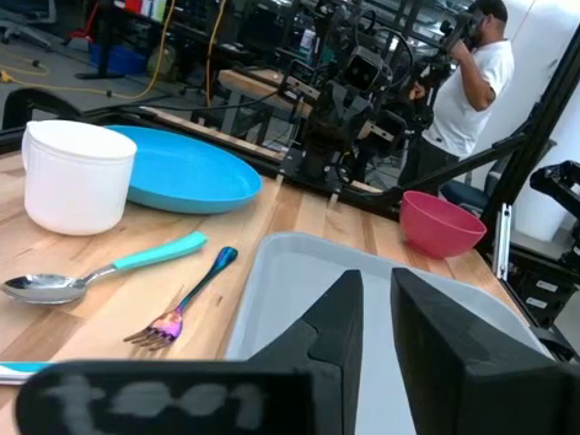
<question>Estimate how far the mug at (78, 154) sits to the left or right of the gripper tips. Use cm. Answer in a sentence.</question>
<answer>Relative to the jaws, the side-to-side position of the mug at (78, 154) is 24.6 cm to the left.</answer>
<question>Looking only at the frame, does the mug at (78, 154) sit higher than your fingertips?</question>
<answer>Yes.</answer>
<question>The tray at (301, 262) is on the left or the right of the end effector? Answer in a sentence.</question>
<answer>Horizontally, the tray at (301, 262) is offset from the gripper to the left.</answer>
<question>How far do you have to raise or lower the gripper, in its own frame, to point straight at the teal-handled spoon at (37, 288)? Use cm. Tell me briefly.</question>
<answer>You'd move 9.0 cm down.</answer>
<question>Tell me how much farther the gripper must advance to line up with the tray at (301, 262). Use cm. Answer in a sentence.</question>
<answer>The forward distance from the fingertips along the approach axis to the tray at (301, 262) is 34.7 cm.</answer>
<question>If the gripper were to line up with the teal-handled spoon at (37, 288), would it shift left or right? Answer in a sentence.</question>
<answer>With the gripper as reference, the teal-handled spoon at (37, 288) sits to the left.</answer>
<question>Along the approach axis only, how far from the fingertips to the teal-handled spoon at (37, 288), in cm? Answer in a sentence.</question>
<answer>The remaining forward travel before the fingers are even with the teal-handled spoon at (37, 288) is 15.3 cm.</answer>
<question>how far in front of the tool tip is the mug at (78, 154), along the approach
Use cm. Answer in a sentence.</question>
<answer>The mug at (78, 154) lies ahead of the gripper tips, along the gripper axis, by 24.7 cm.</answer>
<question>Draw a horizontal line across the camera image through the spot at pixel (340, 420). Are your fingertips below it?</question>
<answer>No.</answer>
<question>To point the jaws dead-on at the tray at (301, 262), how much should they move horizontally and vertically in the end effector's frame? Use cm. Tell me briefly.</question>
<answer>Go 6.5 cm to the left and 16.5 cm down.</answer>
